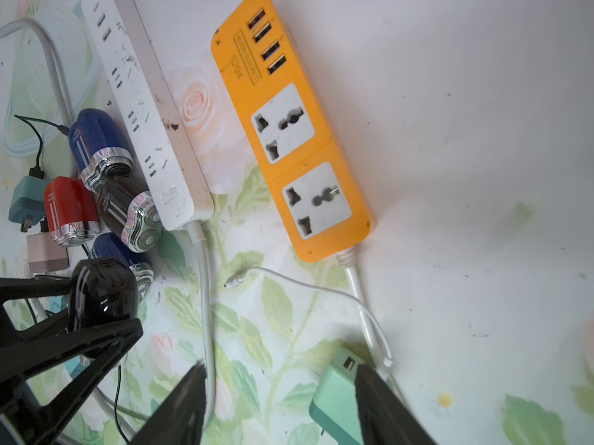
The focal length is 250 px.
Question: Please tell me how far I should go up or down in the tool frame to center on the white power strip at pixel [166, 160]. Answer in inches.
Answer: up by 1.8

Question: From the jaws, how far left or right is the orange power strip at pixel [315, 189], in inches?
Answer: right by 0.8

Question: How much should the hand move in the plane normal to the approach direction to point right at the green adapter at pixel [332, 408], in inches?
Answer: right by 1.3; down by 3.2

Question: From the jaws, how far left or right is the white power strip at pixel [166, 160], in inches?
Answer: left by 3.8

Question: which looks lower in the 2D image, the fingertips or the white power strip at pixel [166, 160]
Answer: the fingertips

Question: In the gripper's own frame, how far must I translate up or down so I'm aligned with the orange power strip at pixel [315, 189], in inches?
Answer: up by 1.7

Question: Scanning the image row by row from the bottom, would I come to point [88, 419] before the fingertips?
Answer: yes

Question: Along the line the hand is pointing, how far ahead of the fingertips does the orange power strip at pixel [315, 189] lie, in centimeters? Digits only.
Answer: 8.2

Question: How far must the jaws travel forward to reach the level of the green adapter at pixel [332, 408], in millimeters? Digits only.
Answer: 35

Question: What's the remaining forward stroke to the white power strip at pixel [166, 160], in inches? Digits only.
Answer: 5.7

